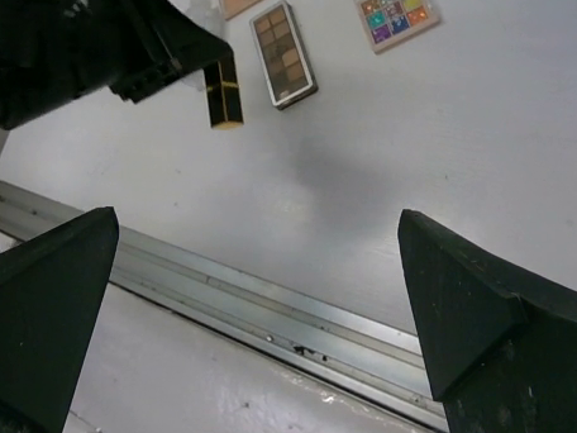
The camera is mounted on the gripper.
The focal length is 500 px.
1. Hey, can you tell whether the gripper is left or right of the colourful palette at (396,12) in this picture?
left
2. The colourful palette at (396,12) needs to end up where the metal rail at (352,351) is; how far left/right, up/down and forward/back should it go by the camera's axes? Give it in cm. Round it.
left 6 cm, down 32 cm, back 7 cm
